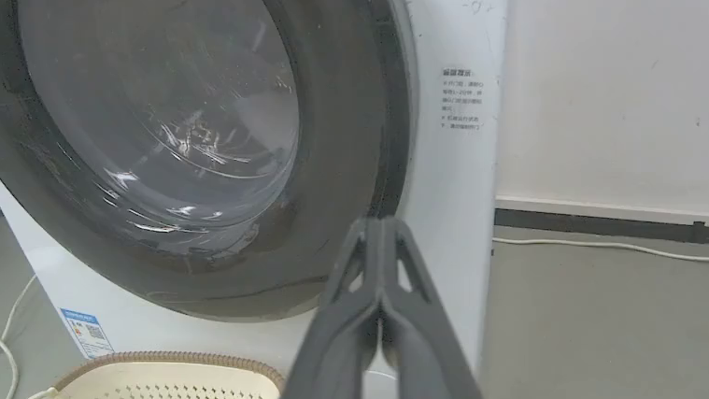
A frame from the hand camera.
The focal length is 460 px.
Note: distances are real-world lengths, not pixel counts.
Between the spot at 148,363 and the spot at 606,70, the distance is 82.8 cm.
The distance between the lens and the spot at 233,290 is 46.0 cm.
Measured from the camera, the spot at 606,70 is 76.4 cm away.
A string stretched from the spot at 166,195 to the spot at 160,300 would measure 11.7 cm.
